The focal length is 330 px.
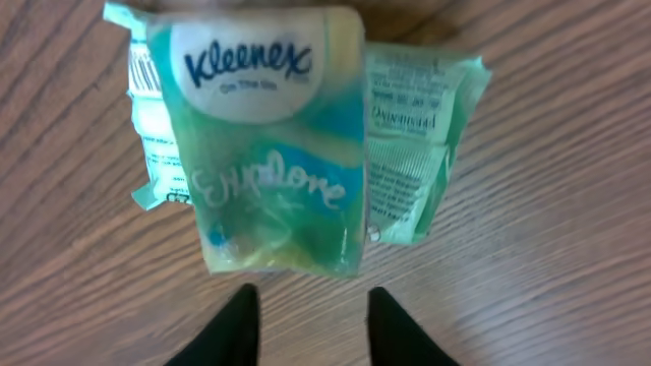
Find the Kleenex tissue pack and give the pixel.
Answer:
(265,143)

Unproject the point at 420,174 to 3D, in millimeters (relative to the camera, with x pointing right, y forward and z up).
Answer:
(32, 108, 2)

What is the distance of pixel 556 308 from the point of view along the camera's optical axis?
7.44 inches

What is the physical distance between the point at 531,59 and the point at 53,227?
0.23 metres

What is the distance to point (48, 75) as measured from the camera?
129 millimetres

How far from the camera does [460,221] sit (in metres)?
0.16

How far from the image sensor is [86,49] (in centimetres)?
12.4

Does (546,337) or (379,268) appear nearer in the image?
(379,268)

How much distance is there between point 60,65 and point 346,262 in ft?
0.43

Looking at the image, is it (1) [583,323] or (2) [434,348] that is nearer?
(2) [434,348]

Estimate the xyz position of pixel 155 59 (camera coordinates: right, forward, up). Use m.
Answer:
(-0.040, 0.078, 0.029)

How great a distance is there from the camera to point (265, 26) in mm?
76

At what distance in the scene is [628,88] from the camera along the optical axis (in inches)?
5.01

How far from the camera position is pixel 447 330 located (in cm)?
20.1

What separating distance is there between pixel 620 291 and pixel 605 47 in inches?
5.49

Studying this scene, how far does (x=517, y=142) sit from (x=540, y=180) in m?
0.02

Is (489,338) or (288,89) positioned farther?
(489,338)

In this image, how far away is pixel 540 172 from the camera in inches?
5.75
